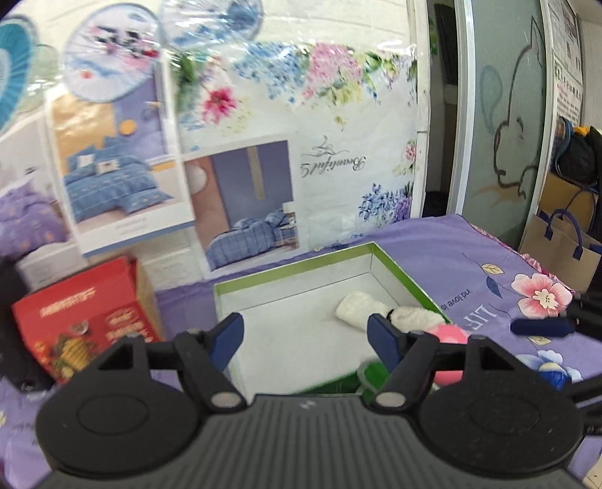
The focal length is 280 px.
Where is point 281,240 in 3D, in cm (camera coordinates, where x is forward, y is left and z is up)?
(52.1, 5.3, 1.8)

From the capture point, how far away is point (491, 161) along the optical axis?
29.01 inches

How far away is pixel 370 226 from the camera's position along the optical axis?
60.0 cm

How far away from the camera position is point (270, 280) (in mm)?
445

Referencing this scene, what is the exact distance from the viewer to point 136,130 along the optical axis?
32.1 cm

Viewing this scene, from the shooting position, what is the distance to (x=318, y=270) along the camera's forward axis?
0.472 m

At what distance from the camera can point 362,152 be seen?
508 millimetres

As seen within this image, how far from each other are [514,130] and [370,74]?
0.710m

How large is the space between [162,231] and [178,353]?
36.7 centimetres

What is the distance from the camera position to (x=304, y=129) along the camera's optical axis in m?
0.437

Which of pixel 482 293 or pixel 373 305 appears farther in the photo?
pixel 482 293

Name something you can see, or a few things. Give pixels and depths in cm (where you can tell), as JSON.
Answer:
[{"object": "white plush toy", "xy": [373, 310]}, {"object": "green-rimmed box", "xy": [301, 269], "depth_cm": 45.8}, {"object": "brown paper bag", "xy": [557, 256]}, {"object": "red carton", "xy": [87, 324], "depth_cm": 29.0}]

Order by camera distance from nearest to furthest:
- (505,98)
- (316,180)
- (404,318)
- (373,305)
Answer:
1. (404,318)
2. (373,305)
3. (316,180)
4. (505,98)

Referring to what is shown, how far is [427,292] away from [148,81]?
57.1 centimetres

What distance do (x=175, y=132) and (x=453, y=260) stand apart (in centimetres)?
56.7

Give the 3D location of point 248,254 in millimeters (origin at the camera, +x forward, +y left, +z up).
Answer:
(513, 113, -9)

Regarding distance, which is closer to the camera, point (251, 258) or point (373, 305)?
point (373, 305)

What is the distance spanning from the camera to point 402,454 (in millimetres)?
40
